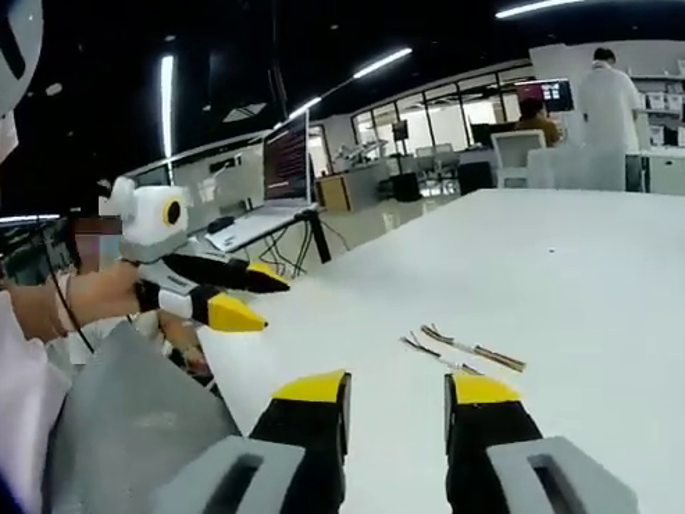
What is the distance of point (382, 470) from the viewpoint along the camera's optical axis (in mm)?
208

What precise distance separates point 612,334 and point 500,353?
0.152 m

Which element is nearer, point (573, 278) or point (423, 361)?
point (423, 361)

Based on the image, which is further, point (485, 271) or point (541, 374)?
point (485, 271)

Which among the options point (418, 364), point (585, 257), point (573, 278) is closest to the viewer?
point (418, 364)

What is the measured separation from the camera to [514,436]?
5.8 centimetres

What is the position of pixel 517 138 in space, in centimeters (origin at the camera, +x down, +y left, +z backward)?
(-98.5, -140.5, -195.7)

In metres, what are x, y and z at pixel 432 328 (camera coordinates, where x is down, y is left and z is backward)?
(0.101, -0.124, -0.389)

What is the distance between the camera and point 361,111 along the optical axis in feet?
17.144

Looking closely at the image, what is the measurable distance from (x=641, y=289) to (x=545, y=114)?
267.5 cm

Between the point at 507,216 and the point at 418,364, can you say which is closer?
the point at 418,364

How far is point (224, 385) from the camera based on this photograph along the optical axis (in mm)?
379

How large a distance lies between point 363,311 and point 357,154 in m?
5.164

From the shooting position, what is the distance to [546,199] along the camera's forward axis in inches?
32.37

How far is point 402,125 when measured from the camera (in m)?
4.882

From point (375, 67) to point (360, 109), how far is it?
982 millimetres

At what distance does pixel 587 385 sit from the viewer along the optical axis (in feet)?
0.645

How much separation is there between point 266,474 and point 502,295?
17.40 inches

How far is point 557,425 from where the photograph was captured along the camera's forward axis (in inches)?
6.97

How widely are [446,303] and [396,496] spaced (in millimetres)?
314

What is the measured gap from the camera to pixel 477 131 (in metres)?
4.492

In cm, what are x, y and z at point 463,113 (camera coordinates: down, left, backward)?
(-274.2, -220.5, -474.3)

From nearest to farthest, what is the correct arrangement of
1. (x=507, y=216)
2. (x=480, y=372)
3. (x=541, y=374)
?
(x=541, y=374)
(x=480, y=372)
(x=507, y=216)
